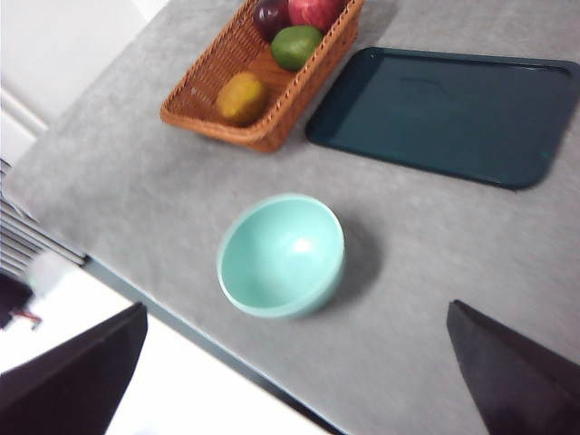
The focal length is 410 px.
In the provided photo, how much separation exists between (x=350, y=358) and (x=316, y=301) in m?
0.062

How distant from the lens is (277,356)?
372mm

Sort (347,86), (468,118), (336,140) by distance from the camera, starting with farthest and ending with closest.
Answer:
(347,86) > (336,140) > (468,118)

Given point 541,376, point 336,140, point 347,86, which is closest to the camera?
point 541,376

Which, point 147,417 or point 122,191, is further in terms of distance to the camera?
point 122,191

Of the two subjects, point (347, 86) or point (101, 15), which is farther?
point (101, 15)

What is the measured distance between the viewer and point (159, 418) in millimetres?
383

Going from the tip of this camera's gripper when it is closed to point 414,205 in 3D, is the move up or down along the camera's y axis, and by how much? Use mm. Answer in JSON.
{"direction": "up", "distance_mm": 41}

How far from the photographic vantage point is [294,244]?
414 millimetres

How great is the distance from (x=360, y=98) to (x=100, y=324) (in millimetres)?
453

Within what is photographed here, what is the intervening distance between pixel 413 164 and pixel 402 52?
178mm

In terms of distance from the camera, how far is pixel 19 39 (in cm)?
122.4

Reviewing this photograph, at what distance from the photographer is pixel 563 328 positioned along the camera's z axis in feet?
0.999

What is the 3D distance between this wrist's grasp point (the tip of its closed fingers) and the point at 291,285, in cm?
27.5

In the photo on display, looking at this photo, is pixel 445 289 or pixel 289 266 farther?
pixel 289 266

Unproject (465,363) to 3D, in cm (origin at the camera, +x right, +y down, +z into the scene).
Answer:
(4.5, 4.0, 11.1)

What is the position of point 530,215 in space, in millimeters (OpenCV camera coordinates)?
(203, -1, 358)

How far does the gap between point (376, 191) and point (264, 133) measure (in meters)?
0.139

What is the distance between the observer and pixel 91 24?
1.363 metres

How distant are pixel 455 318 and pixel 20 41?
152.3 cm

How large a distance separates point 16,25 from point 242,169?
1.145 m

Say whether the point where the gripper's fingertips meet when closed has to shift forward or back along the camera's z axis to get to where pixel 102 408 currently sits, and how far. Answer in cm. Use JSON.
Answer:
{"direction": "back", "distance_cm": 2.3}

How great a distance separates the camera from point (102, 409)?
0.329 feet

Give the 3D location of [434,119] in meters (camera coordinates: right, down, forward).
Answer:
(0.149, -0.106, 0.445)

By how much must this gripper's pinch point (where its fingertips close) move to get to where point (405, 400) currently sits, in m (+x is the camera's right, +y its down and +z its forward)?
(0.082, 0.112, 0.194)

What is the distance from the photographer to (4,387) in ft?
0.258

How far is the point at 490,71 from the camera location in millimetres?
452
